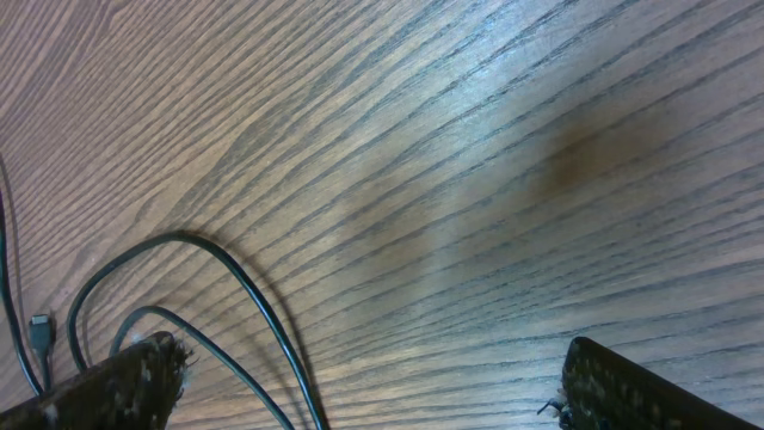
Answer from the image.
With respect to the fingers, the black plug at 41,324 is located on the left.
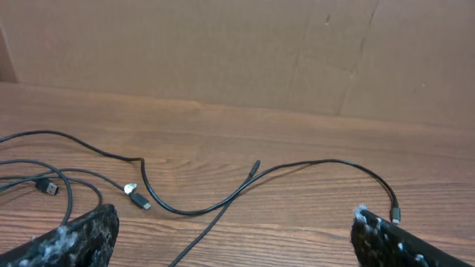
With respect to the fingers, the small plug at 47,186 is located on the left.
